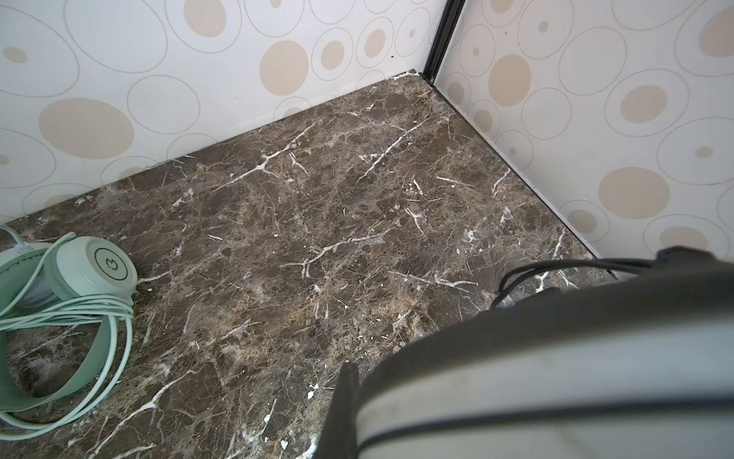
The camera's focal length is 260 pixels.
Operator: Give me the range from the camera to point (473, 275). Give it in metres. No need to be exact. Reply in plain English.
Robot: Point (473, 275) sits 0.50 m from the camera.
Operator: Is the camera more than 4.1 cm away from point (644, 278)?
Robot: Yes.
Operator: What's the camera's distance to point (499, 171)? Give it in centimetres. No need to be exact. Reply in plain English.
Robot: Measured from the camera, point (499, 171) is 62 cm away.
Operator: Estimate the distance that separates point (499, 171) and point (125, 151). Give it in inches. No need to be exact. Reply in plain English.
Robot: Measured point to point, point (499, 171) and point (125, 151) are 30 in apart.
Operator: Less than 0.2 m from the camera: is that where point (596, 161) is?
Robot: No.
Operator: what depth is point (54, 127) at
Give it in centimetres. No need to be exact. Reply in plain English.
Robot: Seen from the camera, point (54, 127) lies at a depth of 38 cm.
